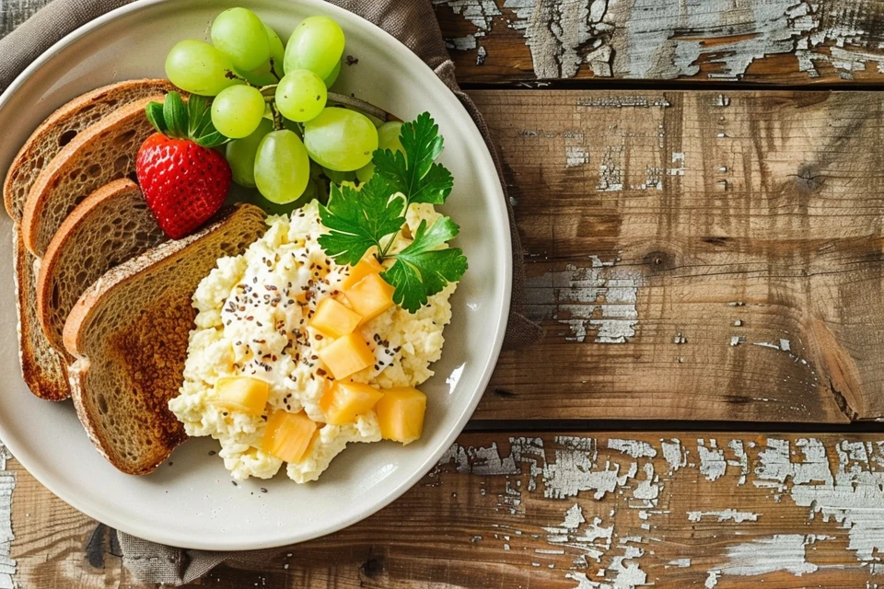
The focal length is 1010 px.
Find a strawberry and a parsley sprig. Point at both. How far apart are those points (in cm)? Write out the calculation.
Strawberry: at (181, 166), depth: about 40.5 cm
Parsley sprig: at (389, 212), depth: about 40.3 cm
Gap across the image: about 8.5 cm
Depth gap = 40.5 - 40.3 = 0.2 cm
Straight-line distance = sqrt(gap across the image^2 + depth gap^2) = sqrt(8.5^2 + 0.2^2) = 8.5 cm
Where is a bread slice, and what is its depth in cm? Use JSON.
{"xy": [145, 340], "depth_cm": 43.4}
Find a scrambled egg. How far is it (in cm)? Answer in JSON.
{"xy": [287, 344], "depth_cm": 41.2}
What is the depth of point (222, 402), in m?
0.407
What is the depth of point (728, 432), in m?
0.482
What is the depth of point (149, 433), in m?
0.434
